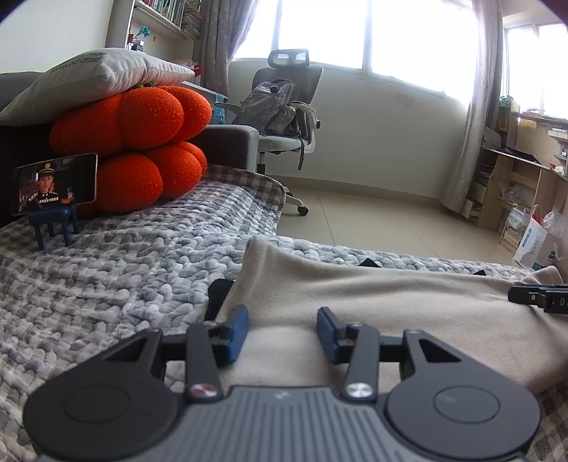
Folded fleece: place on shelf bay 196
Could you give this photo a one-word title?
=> Bedroom
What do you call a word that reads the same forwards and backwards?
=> A word that reads the same in both directions is called a palindrome.
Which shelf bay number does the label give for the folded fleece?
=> The label says the folded fleece goes on shelf bay 196.
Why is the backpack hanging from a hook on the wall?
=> It isn't; it's on the office chair.
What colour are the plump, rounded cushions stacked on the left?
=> The plump cushions are bright orange-red.
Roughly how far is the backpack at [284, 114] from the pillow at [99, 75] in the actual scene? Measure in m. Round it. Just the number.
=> 1.2
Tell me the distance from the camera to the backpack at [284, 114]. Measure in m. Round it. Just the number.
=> 1.4
